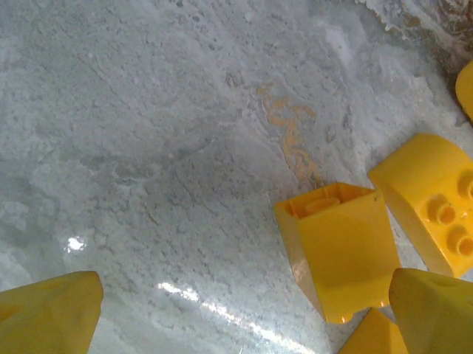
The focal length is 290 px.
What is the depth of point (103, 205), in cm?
11.5
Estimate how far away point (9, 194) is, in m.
0.110
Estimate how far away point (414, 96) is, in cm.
13.0
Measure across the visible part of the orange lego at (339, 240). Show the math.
Physical size ≈ 4.9 cm
Endpoints: (323, 187), (360, 309)
Size in pixels = √((360 − 323)² + (309 − 187)²) = 127 px
